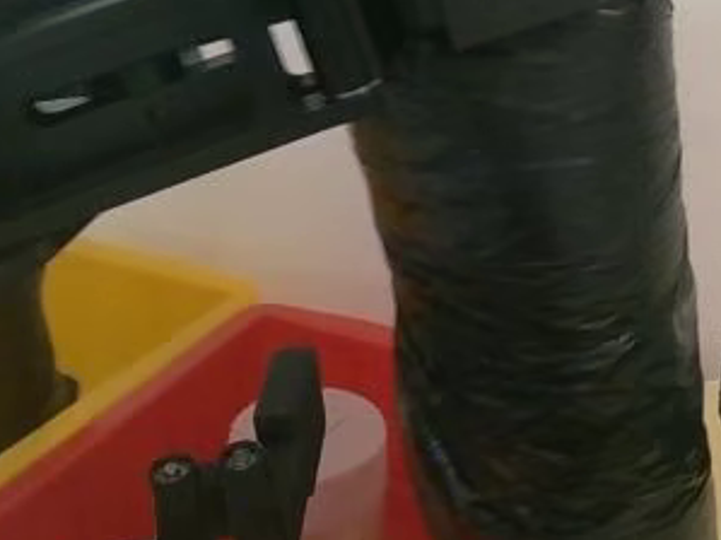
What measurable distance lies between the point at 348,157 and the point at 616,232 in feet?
0.965

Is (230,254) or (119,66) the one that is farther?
(230,254)

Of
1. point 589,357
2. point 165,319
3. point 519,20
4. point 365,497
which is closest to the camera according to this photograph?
point 519,20

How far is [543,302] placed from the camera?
12.5 centimetres

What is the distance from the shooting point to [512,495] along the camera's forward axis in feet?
0.469

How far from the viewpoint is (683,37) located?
0.315 m

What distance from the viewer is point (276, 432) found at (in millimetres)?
162

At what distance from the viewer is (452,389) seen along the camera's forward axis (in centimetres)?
14.0

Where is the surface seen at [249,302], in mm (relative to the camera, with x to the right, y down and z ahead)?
(-46, 13, 416)

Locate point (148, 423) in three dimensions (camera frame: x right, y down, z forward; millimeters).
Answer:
(-74, 54, 354)

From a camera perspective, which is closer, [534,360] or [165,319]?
[534,360]

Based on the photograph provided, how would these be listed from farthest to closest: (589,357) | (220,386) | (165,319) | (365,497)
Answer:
(165,319)
(220,386)
(365,497)
(589,357)

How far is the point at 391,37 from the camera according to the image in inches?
4.29

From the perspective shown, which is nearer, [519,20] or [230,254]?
[519,20]

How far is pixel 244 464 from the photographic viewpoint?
0.152m

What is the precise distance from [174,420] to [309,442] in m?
0.211

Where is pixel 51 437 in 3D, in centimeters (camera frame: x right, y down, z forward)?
(-10.1, 5.5, 33.4)

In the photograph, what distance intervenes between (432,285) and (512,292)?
1.2cm

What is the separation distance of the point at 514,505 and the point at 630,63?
0.227 ft

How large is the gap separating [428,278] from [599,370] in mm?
27

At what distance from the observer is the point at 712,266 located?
348 mm

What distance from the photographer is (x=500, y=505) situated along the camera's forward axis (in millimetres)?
145
